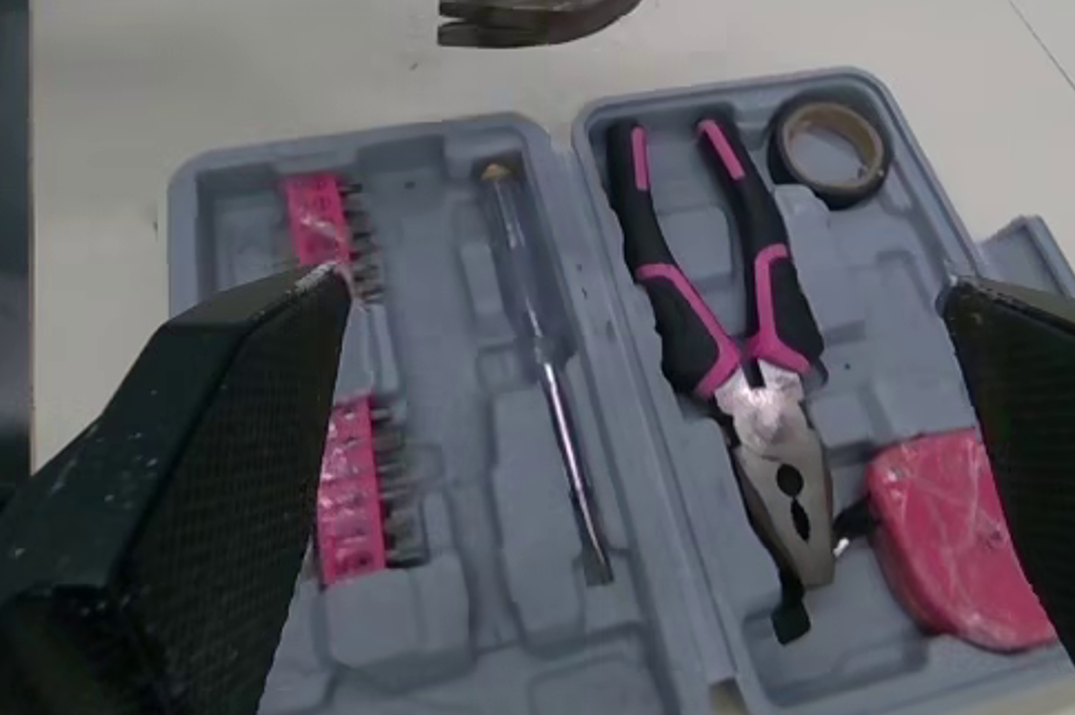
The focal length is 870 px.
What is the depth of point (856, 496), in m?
0.24
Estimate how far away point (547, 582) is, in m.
0.22
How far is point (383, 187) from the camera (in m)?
0.28
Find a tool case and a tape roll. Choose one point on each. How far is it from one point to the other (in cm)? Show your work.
Tool case: pixel (478, 651), depth ≈ 21.2 cm
Tape roll: pixel (809, 116), depth ≈ 30.9 cm
Offset across the image ≈ 17.8 cm
Depth offset = 30.9 - 21.2 = 9.7 cm
Distance = sqrt(offset across the image^2 + depth offset^2) = sqrt(17.8^2 + 9.7^2) = 20.3 cm
